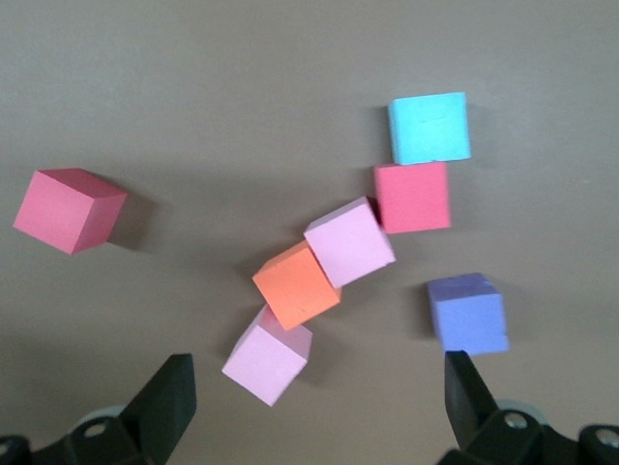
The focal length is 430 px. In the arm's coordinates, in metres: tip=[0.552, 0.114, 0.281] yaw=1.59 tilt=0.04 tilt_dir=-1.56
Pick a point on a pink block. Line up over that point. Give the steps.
Pink block: at (347, 239)
Where the gripper would land: (344, 239)
Offset right in the picture ≈ 0.002 m
Offset up in the picture ≈ 0.000 m
Picture right, in the arm's axes = (cos(yaw), sin(yaw)) = (cos(1.59), sin(1.59)) = (-0.019, 1.000)
Picture up, in the arm's axes = (-sin(yaw), cos(yaw)) = (-1.000, -0.019)
Move = offset right × picture right + offset up × picture up = 0.002 × (-0.019, 1.000) + 0.000 × (-1.000, -0.019) = (0.000, 0.002) m
New position = tip + move = (0.552, 0.114) + (0.000, 0.002) = (0.552, 0.116) m
Length of the move = √(0.000² + 0.002²) = 0.002 m
Lined up already (within 0.02 m)? 0.002 < 0.02, so yes
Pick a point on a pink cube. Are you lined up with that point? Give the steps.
Pink cube: at (413, 192)
Where the gripper would land: (344, 239)
Offset right in the picture ≈ 0.062 m
Offset up in the picture ≈ 0.043 m
Picture right, in the arm's axes = (cos(yaw), sin(yaw)) = (cos(1.59), sin(1.59)) = (-0.019, 1.000)
Picture up, in the arm's axes = (-sin(yaw), cos(yaw)) = (-1.000, -0.019)
Move = offset right × picture right + offset up × picture up = 0.062 × (-0.019, 1.000) + 0.043 × (-1.000, -0.019) = (-0.044, 0.061) m
New position = tip + move = (0.552, 0.114) + (-0.044, 0.061) = (0.508, 0.175) m
Length of the move = √((-0.044)² + 0.061²) = 0.075 m
Lined up (within 0.02 m)? 0.075 ≥ 0.02, so no
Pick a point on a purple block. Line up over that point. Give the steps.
Purple block: at (467, 304)
Where the gripper would land: (344, 239)
Offset right in the picture ≈ 0.113 m
Offset up in the picture ≈ -0.061 m
Picture right, in the arm's axes = (cos(yaw), sin(yaw)) = (cos(1.59), sin(1.59)) = (-0.019, 1.000)
Picture up, in the arm's axes = (-sin(yaw), cos(yaw)) = (-1.000, -0.019)
Move = offset right × picture right + offset up × picture up = 0.113 × (-0.019, 1.000) + (-0.061) × (-1.000, -0.019) = (0.059, 0.114) m
New position = tip + move = (0.552, 0.114) + (0.059, 0.114) = (0.611, 0.228) m
Length of the move = √(0.059² + 0.114²) = 0.128 m
Lined up already (within 0.02 m)? 0.128 ≥ 0.02, so no
